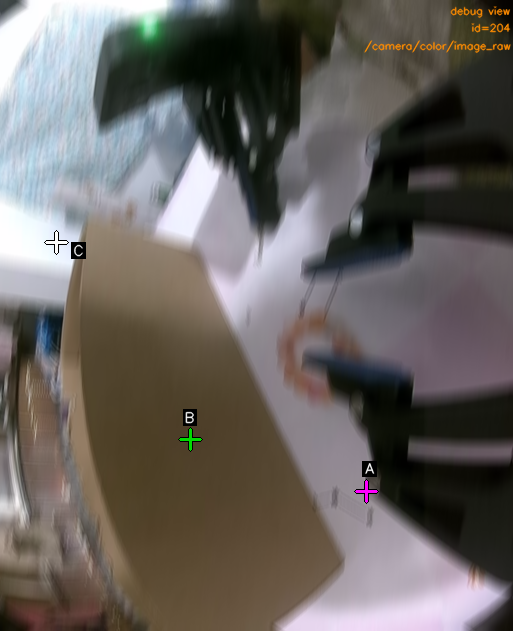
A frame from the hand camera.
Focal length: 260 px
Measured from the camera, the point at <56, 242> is 107.9 cm away.
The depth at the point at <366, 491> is 10.0 cm.
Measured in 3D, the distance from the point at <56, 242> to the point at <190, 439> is 154.8 cm.
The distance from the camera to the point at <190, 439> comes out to 10.6 cm.
